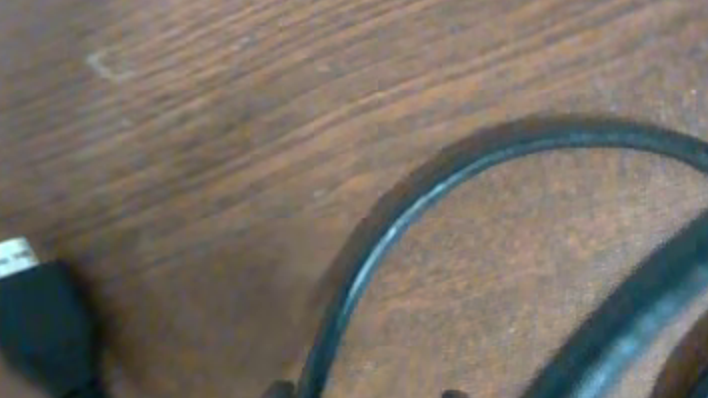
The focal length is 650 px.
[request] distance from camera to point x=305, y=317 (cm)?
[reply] 15.4 cm.
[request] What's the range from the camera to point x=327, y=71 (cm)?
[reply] 15.8 cm.
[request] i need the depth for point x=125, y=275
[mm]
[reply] 166 mm.
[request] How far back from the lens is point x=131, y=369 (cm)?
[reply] 16.4 cm.
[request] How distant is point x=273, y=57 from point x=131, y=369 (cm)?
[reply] 8.5 cm.
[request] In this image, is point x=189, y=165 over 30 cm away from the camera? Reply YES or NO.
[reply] NO.
